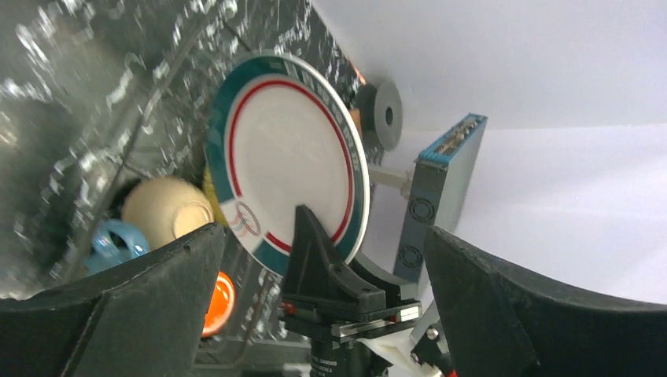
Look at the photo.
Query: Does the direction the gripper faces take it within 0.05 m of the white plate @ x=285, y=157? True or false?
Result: false
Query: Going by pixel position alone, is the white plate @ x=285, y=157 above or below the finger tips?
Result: above
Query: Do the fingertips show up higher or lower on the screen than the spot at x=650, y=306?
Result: higher
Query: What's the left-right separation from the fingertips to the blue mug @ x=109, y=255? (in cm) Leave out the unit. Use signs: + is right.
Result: -23.4
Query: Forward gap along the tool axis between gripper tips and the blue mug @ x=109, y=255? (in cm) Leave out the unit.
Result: 9.9
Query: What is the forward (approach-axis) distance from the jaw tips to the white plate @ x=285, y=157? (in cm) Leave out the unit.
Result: 13.4
